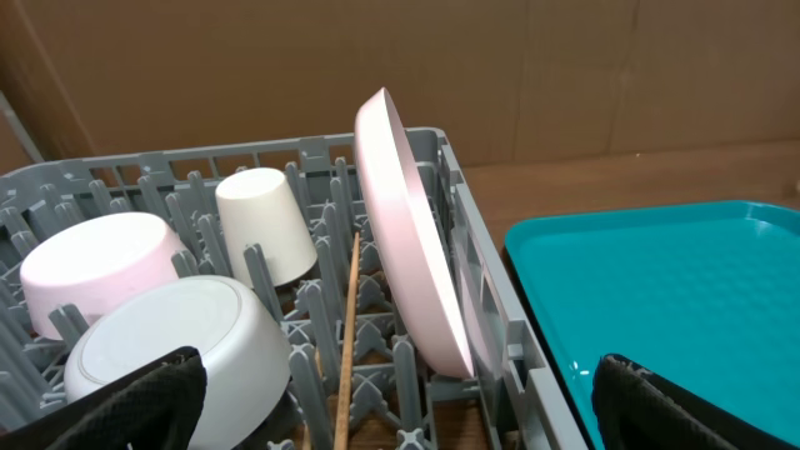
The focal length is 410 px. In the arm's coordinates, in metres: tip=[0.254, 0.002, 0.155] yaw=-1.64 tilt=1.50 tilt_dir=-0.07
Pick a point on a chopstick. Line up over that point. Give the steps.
Chopstick: pixel (346, 338)
Where the gripper would land: below the image
Error right in the image: about -0.047 m
Error up in the image: about 0.148 m
Image right, in the arm's axes = (cos(yaw), sin(yaw)) = (cos(-1.64), sin(-1.64)) = (-0.069, -0.998)
Image up, in the arm's axes = (-sin(yaw), cos(yaw)) = (0.998, -0.069)
Move = error right * image right + error up * image up = -0.047 * (-0.069, -0.998) + 0.148 * (0.998, -0.069) = (0.151, 0.037) m
Goal = tip + move = (0.254, 0.002) + (0.151, 0.037) = (0.405, 0.039) m
Distance to move = sqrt(0.151^2 + 0.037^2) = 0.155 m
Lined up to begin with (within 0.02 m)? 0.155 >= 0.02, so no
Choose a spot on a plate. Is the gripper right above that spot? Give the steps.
Plate: pixel (406, 238)
Where the gripper would land: below the image
Error right in the image: about 0.002 m
Error up in the image: about 0.083 m
Image right, in the arm's axes = (cos(yaw), sin(yaw)) = (cos(-1.64), sin(-1.64)) = (-0.069, -0.998)
Image up, in the arm's axes = (-sin(yaw), cos(yaw)) = (0.998, -0.069)
Move = error right * image right + error up * image up = 0.002 * (-0.069, -0.998) + 0.083 * (0.998, -0.069) = (0.083, -0.008) m
Goal = tip + move = (0.254, 0.002) + (0.083, -0.008) = (0.337, -0.006) m
Distance to move = sqrt(0.083^2 + (-0.008)^2) = 0.083 m
Lined up (within 0.02 m)? 0.083 >= 0.02, so no
